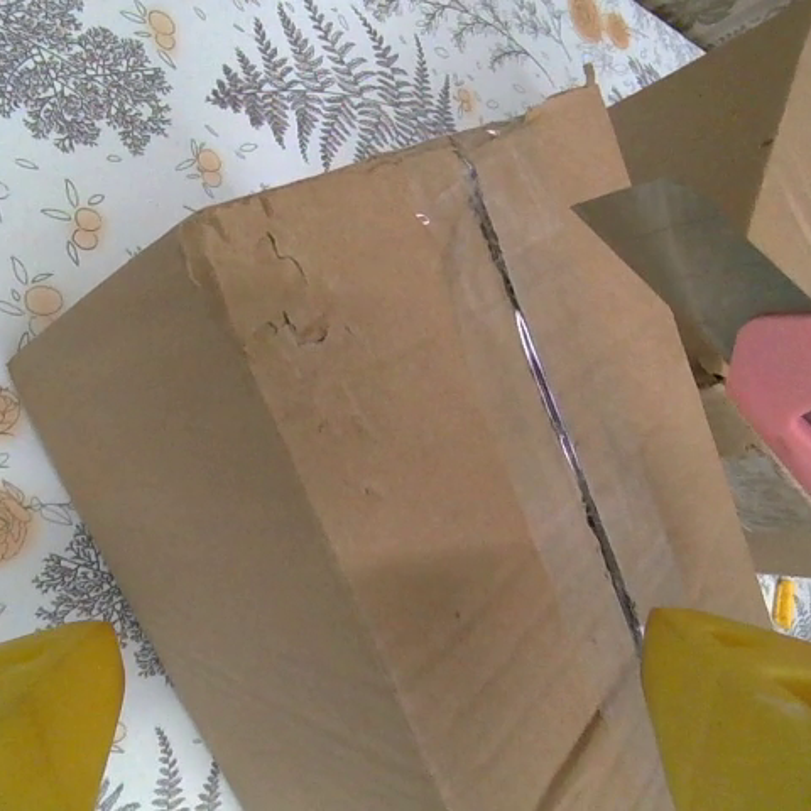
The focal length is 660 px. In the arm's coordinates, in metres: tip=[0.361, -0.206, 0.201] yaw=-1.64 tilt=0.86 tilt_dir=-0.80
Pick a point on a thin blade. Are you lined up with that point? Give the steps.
Thin blade: pixel (668, 232)
Spot straight below the gripper: (66, 563)
Error right in the picture ≈ 0.044 m
Error up in the picture ≈ 0.064 m
Picture right, in the arm's axes = (cos(yaw), sin(yaw)) = (cos(-1.64), sin(-1.64)) = (-0.069, -0.998)
Picture up, in the arm's axes = (-sin(yaw), cos(yaw)) = (0.998, -0.069)
Move = error right × picture right + error up × picture up = 0.044 × (-0.069, -0.998) + 0.064 × (0.998, -0.069) = (0.061, -0.048) m
Goal = tip + move = (0.361, -0.206) + (0.061, -0.048) = (0.422, -0.254) m
Distance to move = √(0.061² + (-0.048)²) = 0.078 m
Lined up (within 0.02 m)? 0.078 ≥ 0.02, so no
